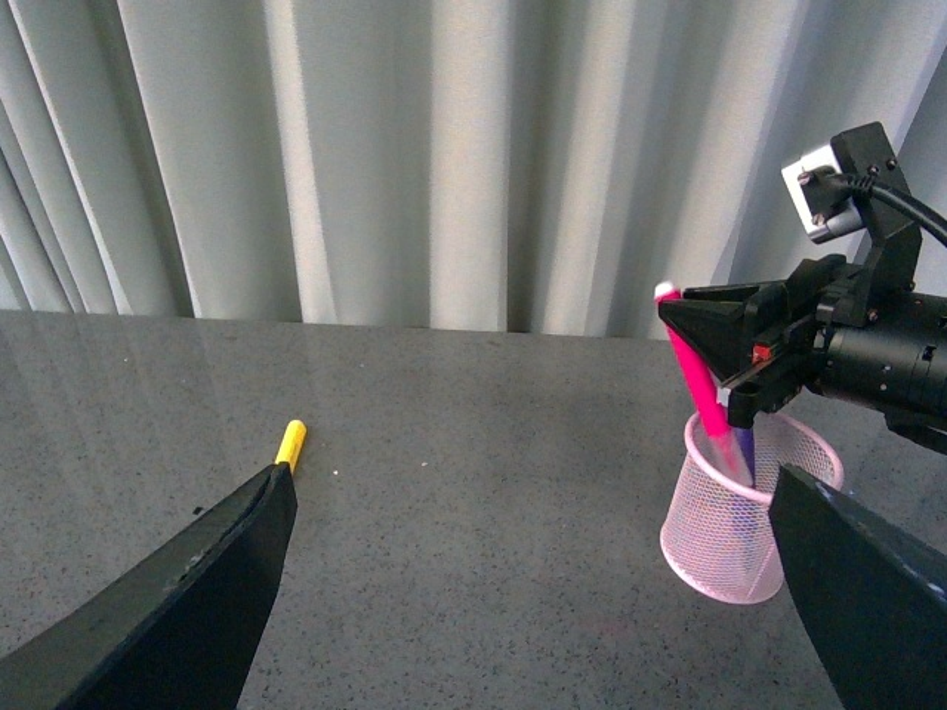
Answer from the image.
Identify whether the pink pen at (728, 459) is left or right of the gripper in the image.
From what I can see, right.

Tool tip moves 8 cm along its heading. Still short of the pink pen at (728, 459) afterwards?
Yep.

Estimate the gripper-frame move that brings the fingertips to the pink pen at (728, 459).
Move the gripper 15.0 cm right, 16.4 cm down and 20.9 cm forward.

